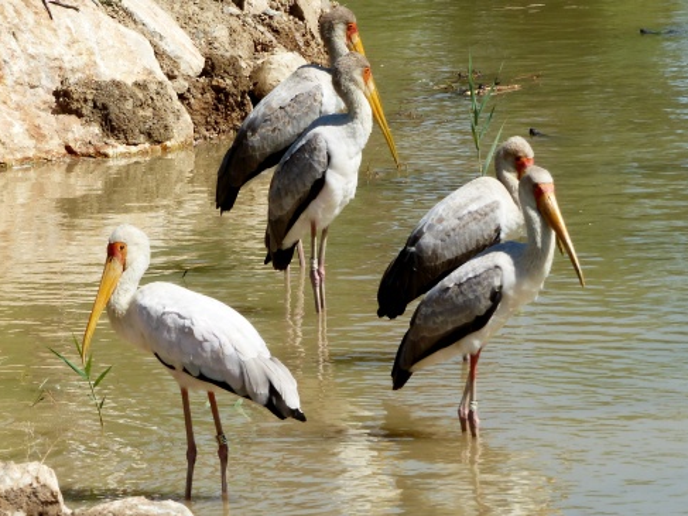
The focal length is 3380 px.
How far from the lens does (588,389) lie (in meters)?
14.5

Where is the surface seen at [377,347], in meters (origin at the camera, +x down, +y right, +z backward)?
(0.43, 0.16, -16.36)

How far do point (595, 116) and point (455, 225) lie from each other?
520 inches

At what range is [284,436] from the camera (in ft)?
45.0

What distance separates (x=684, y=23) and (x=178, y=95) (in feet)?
36.8

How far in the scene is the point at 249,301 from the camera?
18.3 metres

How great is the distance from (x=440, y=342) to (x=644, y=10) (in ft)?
92.2

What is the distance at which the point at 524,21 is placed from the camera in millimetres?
40583

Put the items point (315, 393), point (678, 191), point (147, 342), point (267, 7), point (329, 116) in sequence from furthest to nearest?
point (267, 7) → point (678, 191) → point (329, 116) → point (315, 393) → point (147, 342)

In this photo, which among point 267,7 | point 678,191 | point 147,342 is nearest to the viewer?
point 147,342

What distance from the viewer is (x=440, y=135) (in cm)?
2732

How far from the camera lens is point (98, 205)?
76.8 feet

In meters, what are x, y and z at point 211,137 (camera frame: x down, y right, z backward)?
(-1.01, -1.12, -28.52)

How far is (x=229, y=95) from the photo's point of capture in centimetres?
2857

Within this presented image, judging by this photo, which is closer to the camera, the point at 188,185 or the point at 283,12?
the point at 188,185

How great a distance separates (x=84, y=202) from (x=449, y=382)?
869 centimetres

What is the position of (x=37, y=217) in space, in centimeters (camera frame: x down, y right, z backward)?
(-28, -206, -2272)

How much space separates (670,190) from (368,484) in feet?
33.9

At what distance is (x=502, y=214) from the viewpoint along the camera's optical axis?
15163 millimetres

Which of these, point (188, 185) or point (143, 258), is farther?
point (188, 185)

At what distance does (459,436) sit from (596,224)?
7.35 m

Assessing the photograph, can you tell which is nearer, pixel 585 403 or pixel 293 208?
pixel 585 403

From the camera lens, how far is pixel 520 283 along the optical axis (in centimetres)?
1343
